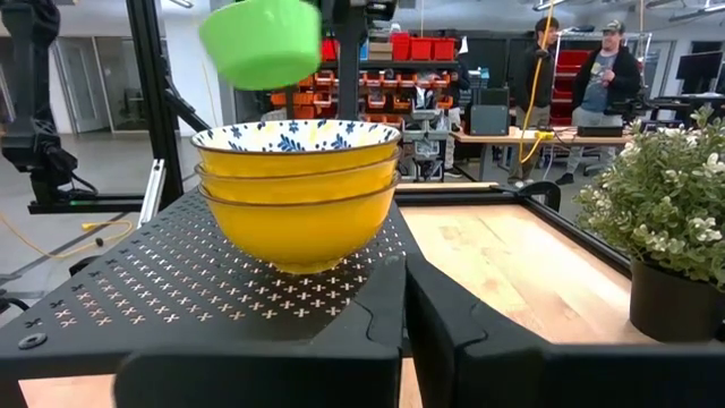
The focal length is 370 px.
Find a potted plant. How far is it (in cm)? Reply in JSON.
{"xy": [653, 202], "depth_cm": 32.6}
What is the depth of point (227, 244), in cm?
27.5
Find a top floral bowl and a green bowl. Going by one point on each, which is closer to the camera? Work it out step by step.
Top floral bowl: pixel (313, 156), depth ≈ 17.0 cm
Green bowl: pixel (261, 33), depth ≈ 31.8 cm
Compare the depths: 17.0 < 31.8
Answer: top floral bowl
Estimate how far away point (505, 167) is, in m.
3.247
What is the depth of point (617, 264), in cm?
53.8
